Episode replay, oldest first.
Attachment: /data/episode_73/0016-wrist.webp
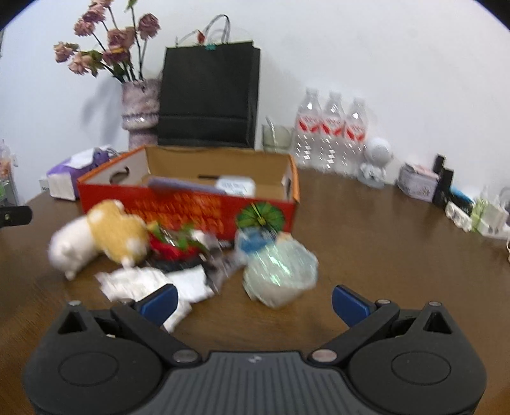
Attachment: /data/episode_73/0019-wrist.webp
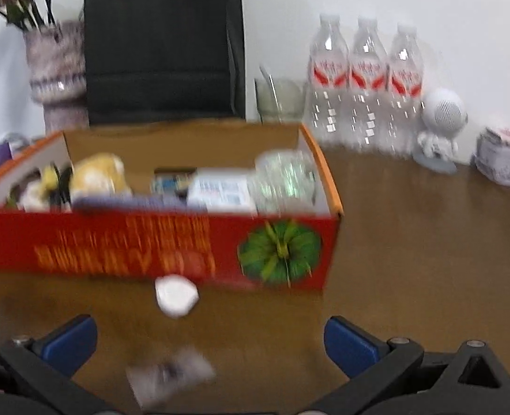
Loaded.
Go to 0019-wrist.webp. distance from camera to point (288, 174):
11.7 in
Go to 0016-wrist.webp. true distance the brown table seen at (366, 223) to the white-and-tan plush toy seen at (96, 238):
16.5 in
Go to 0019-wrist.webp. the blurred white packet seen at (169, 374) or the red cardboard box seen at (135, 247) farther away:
the red cardboard box
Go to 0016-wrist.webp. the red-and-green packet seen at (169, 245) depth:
9.5 in
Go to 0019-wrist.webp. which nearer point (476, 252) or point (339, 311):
point (339, 311)
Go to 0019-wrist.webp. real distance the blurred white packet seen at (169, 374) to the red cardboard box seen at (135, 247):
3.8 in
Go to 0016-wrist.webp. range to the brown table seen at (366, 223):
15.4 in
